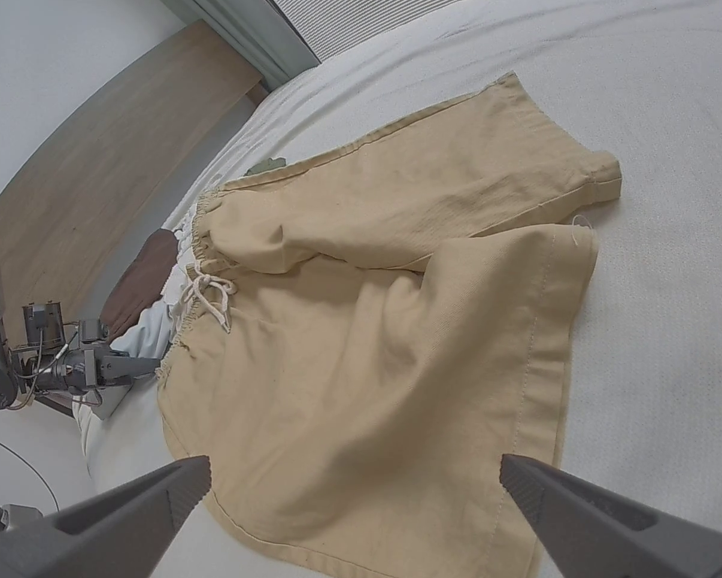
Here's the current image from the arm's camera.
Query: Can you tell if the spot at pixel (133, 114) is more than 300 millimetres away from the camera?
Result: yes
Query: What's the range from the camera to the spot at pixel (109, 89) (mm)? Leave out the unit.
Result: 748
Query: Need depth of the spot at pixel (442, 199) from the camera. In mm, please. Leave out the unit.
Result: 205
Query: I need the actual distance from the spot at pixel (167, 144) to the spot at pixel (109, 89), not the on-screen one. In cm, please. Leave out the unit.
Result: 28.6
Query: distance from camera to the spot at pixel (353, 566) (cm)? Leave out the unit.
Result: 13.5
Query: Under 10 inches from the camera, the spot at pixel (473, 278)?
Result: yes
